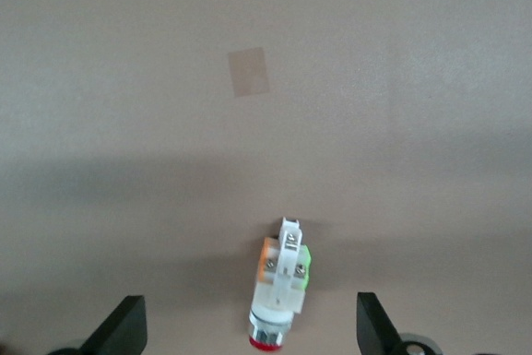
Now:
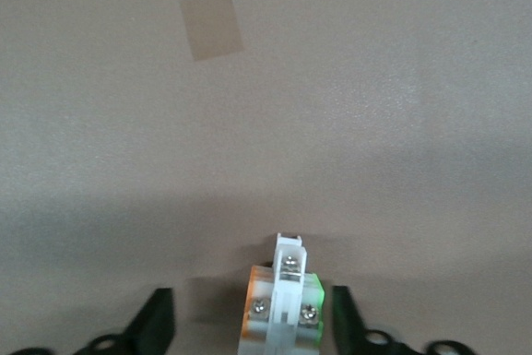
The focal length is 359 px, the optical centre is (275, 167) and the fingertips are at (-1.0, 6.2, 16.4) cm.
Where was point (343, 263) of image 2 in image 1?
[325, 239]
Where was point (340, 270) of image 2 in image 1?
[323, 244]
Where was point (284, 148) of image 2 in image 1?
[292, 159]
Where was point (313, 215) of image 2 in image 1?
[308, 204]
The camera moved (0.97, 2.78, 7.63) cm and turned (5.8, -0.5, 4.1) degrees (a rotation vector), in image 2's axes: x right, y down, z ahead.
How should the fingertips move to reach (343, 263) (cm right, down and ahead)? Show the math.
Match in image 1: (325, 239)
Lens distortion: small
With the camera's turn undone = (325, 239) rotated by (-5.8, 0.5, -4.1) degrees = (336, 274)
Parallax in y = 274 - 263 = 11 px
Pixels from centre = 274 - 167 = 107 px
Depth = (focal length * move down - pixels from centre * move ahead) / parallax = (359 * 2.78 - 107 * 7.63) / 11 = (998.02 - 816.41) / 11 = 181.61 / 11 = 16.5 cm
Right of the camera = (x - centre x) * depth / focal length = (343 - 275) * 16.5 / 359 = 3.1 cm
Down from the camera = (y - centre y) * depth / focal length = (263 - 167) * 16.5 / 359 = 4.4 cm
From the fingertips = (right, down, depth) - fingertips = (3.1, 4.4, 16.5) - (-1.0, 6.2, 16.4) = (4.1, -1.8, 0.1) cm
Between the fingers? maybe
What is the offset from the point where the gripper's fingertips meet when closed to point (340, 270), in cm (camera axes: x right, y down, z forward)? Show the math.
Match in image 1: (323, 244)
Lens distortion: small
With the camera's turn undone = (323, 244) rotated by (-5.8, 0.5, -4.1) degrees = (334, 279)
Parallax in y = 279 - 270 = 9 px, too small to triangulate
Depth ~ 16.5 cm
Right of the camera = (x - centre x) * depth / focal length = (340 - 275) * 16.5 / 359 = 3.0 cm
Down from the camera = (y - centre y) * depth / focal length = (270 - 167) * 16.5 / 359 = 4.7 cm
From the fingertips = (right, down, depth) - fingertips = (3.0, 4.7, 16.5) - (-1.0, 6.2, 16.4) = (4.0, -1.5, 0.1) cm
Between the fingers? maybe
